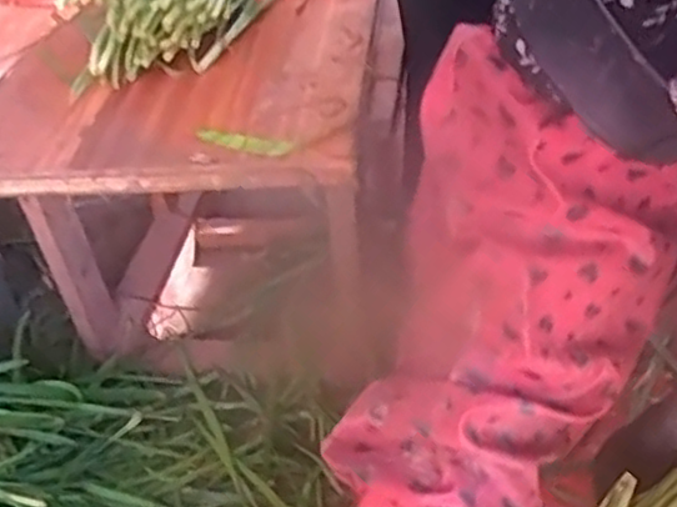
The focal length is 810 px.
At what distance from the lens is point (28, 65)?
0.587 meters

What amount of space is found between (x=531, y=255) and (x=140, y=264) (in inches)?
22.59

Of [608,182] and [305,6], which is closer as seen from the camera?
[608,182]

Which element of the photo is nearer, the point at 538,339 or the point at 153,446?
the point at 538,339

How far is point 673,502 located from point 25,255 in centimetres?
81.4

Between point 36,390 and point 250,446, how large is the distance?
17.6cm

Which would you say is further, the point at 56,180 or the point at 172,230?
the point at 172,230

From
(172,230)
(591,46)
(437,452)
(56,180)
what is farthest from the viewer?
(172,230)

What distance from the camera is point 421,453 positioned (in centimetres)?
34.6

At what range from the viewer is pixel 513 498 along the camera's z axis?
1.118ft

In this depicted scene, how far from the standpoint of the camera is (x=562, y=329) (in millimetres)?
351

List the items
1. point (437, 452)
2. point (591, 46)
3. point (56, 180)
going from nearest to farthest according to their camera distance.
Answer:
point (591, 46)
point (437, 452)
point (56, 180)

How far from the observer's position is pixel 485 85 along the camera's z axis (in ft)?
1.072

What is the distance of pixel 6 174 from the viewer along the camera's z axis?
0.486 metres

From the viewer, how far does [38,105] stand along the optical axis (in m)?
0.554

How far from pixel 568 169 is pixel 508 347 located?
0.076 m

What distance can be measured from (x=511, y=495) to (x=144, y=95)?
35.4cm

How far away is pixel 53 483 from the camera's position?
21.88 inches

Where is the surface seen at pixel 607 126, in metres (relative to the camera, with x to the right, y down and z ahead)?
(0.101, -0.046, 0.309)

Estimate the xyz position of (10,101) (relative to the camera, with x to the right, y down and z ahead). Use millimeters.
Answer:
(-218, -98, 564)

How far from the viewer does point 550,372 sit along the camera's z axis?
34.1cm

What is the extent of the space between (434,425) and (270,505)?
332 mm

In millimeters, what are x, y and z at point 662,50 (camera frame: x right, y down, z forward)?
(119, -73, 306)
